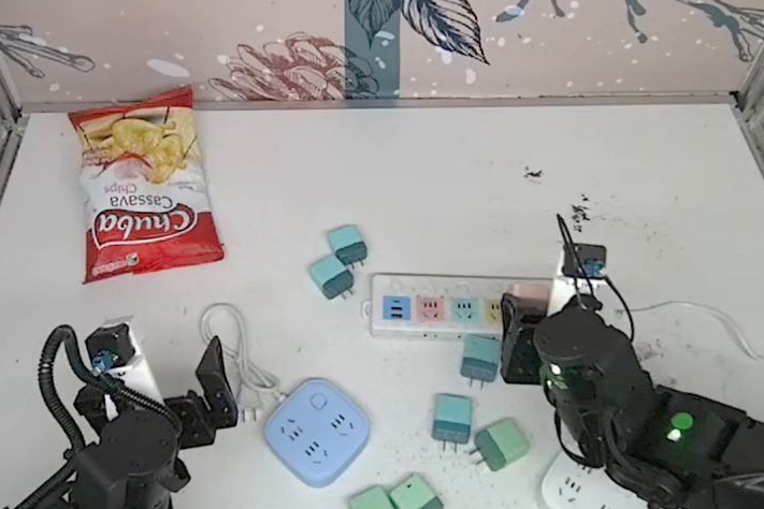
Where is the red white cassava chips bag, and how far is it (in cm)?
(147, 206), 106.1 cm
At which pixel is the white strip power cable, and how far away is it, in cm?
(633, 243), 106.8 cm
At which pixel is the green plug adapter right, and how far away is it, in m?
(419, 508), 0.820 m
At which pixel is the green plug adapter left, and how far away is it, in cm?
(372, 508), 83.5 cm
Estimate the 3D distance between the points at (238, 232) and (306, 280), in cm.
12.2
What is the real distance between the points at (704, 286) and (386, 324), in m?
0.424
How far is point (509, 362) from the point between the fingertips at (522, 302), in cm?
11.0
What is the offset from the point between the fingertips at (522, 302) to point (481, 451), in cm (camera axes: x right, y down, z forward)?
-3.3, 17.6, 5.3
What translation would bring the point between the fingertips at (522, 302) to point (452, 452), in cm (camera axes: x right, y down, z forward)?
-6.5, 17.8, 5.5
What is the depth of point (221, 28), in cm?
118.0
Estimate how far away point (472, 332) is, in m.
0.951
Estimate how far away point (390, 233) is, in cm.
106.5
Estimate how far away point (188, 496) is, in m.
0.866
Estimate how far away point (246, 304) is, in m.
1.001
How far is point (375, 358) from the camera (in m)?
0.961
